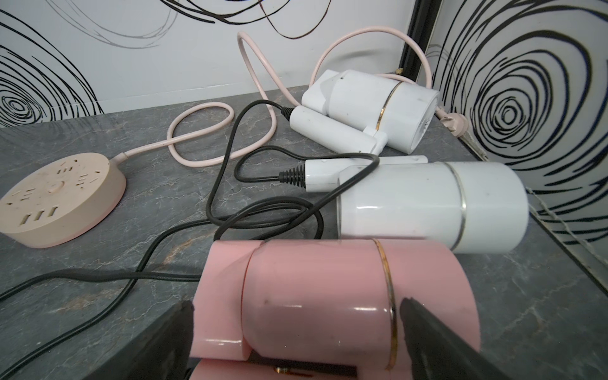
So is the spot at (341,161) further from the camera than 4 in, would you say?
Yes
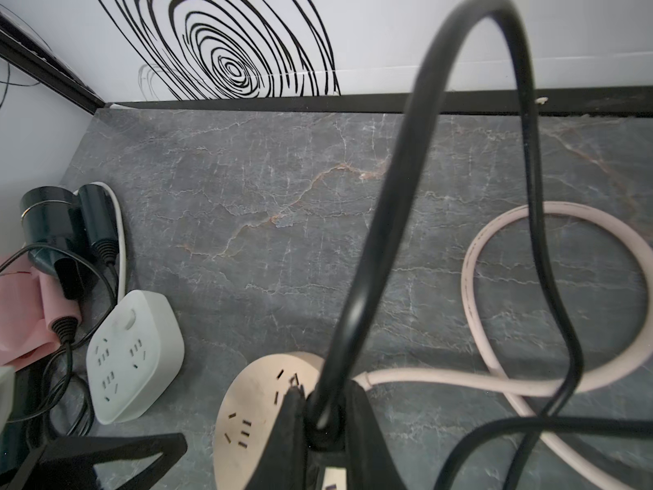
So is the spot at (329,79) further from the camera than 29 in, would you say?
No
